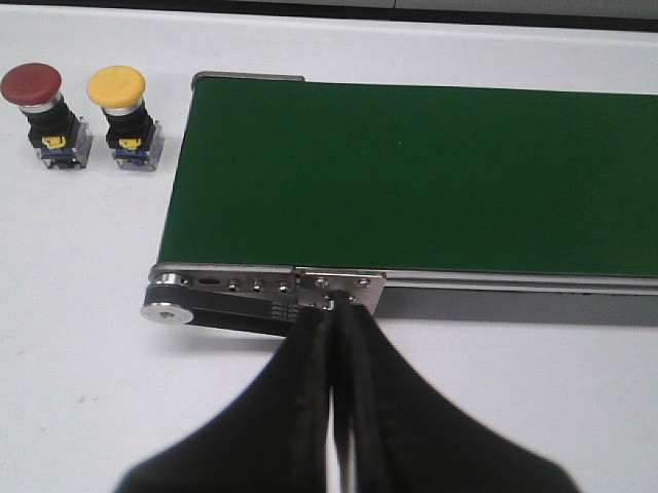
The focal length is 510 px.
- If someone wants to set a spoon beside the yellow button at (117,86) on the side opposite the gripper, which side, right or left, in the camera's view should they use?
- left
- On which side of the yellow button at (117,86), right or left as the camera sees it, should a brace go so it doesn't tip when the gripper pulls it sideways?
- right
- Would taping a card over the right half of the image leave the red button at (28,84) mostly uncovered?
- yes
